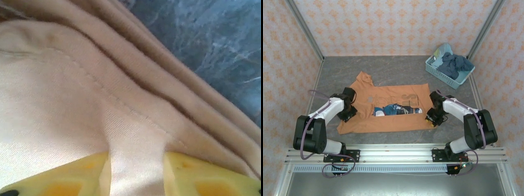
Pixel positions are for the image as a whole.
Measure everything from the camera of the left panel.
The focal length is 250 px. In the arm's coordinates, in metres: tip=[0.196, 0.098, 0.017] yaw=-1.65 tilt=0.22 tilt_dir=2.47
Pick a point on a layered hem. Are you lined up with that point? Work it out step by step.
Layered hem: at (183, 92)
Spot straight below the gripper: (137, 163)
Offset right in the image: about 0.013 m
Offset up in the image: about 0.035 m
Image right, in the arm's axes = (cos(yaw), sin(yaw)) = (cos(-1.65), sin(-1.65)) = (-0.079, -0.997)
Image up, in the arm's axes = (-sin(yaw), cos(yaw)) = (0.997, -0.079)
Move = offset right * image right + offset up * image up = 0.013 * (-0.079, -0.997) + 0.035 * (0.997, -0.079) = (0.034, -0.016) m
Goal = tip + move = (0.196, 0.098) + (0.034, -0.016) = (0.230, 0.082) m
Length of the move = sqrt(0.034^2 + (-0.016)^2) = 0.038 m
Lined up (within 0.02 m)? 0.038 >= 0.02, so no
